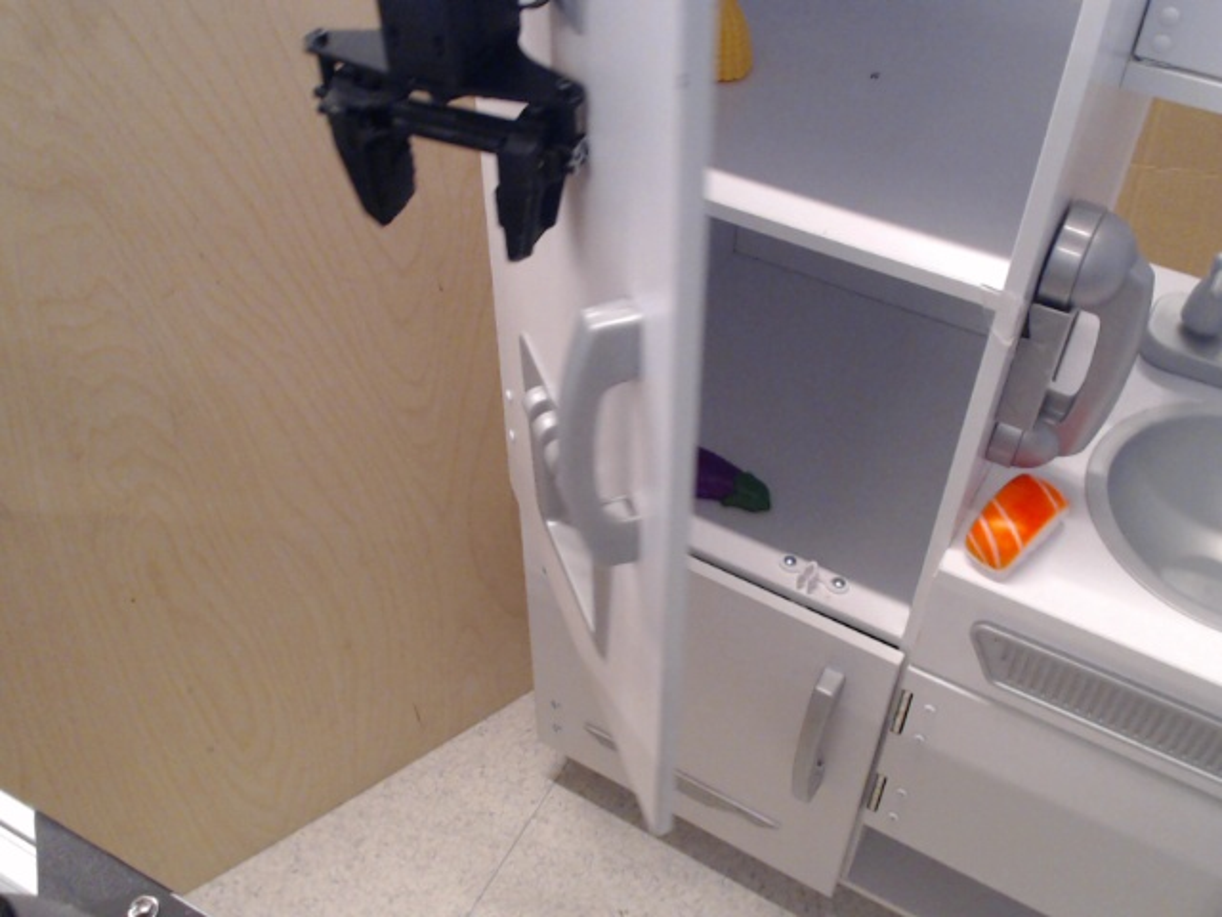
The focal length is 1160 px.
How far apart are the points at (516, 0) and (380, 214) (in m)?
0.092
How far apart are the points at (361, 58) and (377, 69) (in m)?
0.009
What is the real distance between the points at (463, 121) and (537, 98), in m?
0.036
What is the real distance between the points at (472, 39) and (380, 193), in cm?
7.7
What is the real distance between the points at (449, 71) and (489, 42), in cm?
2.2
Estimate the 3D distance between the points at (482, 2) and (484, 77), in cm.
2.3
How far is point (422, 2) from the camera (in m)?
0.360
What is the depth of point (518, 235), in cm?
41.1
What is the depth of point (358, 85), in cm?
40.2
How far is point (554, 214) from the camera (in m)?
0.428
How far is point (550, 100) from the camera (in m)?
0.373
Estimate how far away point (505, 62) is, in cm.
38.9
